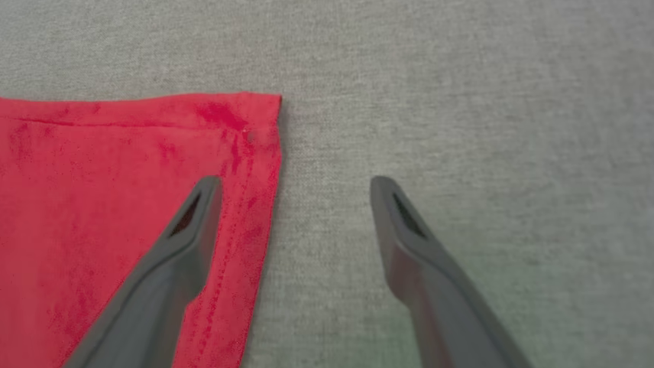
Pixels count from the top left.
Q: Ranking the point at (602, 203) and the point at (290, 63) by distance from the camera, which comes out farther?
A: The point at (290, 63).
Q: Find the distance between the point at (257, 353) and the camera. I need it in centimetres.
A: 11.9 centimeters.
Q: If you measured from the camera, would the point at (53, 257) or the point at (538, 299) be closer?
A: The point at (538, 299).
